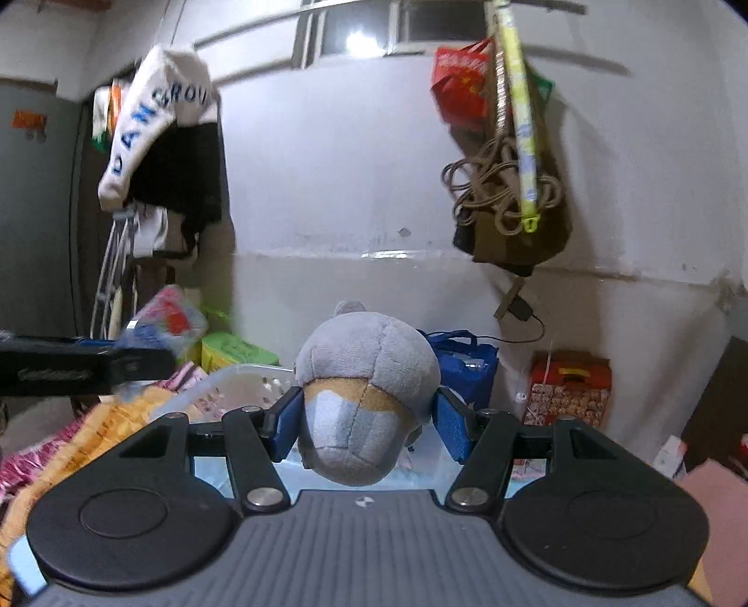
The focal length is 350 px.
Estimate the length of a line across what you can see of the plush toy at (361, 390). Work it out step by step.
Physical size: about 6.7 cm
Edges: (319, 474), (397, 319)
Apparent size = sqrt((397 - 319)^2 + (474 - 319)^2) = 174 px
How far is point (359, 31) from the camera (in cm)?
98.1
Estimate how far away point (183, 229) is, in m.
1.063
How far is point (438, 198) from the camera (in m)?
0.957
